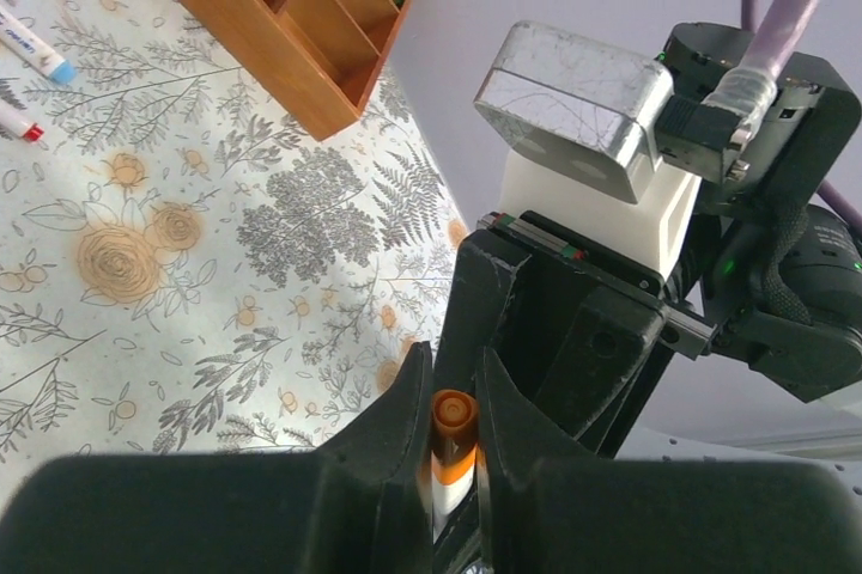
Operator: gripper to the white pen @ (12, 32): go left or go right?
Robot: left
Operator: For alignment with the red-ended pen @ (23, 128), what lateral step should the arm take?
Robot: left 21.0 cm
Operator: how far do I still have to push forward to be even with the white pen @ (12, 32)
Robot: 17.5 cm
